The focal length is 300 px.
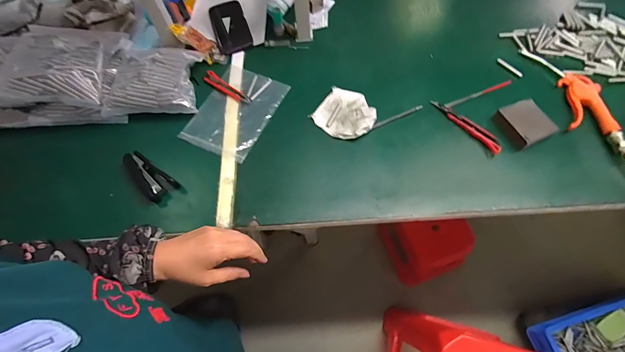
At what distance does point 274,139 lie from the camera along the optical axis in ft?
1.96

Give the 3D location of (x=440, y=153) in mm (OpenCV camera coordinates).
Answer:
(240, -42, 567)

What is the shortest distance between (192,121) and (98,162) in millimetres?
204

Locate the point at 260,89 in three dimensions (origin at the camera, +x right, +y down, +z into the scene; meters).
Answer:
(-0.112, -0.186, 0.650)

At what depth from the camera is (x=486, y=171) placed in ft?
1.78

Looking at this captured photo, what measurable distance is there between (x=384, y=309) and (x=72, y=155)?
1.07 metres

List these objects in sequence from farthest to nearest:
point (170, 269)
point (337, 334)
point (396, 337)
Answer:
point (337, 334)
point (396, 337)
point (170, 269)

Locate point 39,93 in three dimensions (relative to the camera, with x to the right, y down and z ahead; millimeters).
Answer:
(-520, -158, 576)

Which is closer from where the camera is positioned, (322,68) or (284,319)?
(322,68)

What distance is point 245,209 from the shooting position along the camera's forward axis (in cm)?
53.5

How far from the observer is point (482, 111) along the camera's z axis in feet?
1.97

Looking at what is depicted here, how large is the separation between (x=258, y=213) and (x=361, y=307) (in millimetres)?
830

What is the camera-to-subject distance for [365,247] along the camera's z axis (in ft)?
4.04

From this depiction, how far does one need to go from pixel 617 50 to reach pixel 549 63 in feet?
0.49

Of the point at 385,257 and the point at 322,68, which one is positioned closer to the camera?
the point at 322,68

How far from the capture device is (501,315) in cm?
109.6

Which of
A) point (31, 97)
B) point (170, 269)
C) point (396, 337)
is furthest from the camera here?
point (396, 337)

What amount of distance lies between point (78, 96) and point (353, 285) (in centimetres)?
105.6

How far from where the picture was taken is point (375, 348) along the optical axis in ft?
3.63

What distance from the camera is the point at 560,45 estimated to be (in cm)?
66.6

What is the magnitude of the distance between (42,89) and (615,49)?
1174 mm

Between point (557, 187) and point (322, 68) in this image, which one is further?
point (322, 68)

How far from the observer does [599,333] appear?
3.249ft
